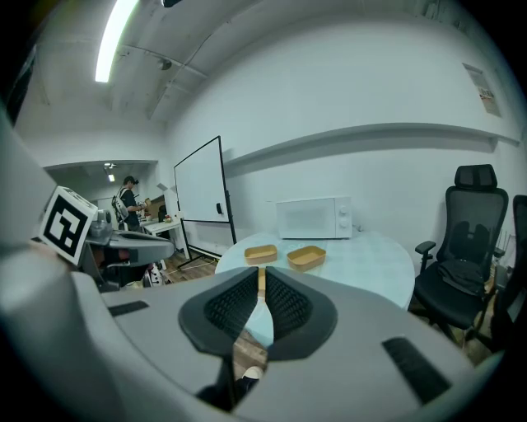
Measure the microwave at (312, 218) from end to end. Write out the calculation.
Physical size ≈ 44.4 cm
Edges: (278, 220), (351, 217)
Apparent size = √((351 − 278)² + (220 − 217)²) = 73 px
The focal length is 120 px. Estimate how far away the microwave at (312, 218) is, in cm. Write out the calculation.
Depth = focal length × physical size / apparent size = 120 × 44.4 / 73 = 73.0 cm
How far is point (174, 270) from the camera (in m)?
1.75
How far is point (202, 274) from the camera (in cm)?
165.8
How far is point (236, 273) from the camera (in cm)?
9.2
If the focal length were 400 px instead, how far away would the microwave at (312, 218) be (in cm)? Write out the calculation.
Depth = focal length × physical size / apparent size = 400 × 44.4 / 73 = 243.3 cm
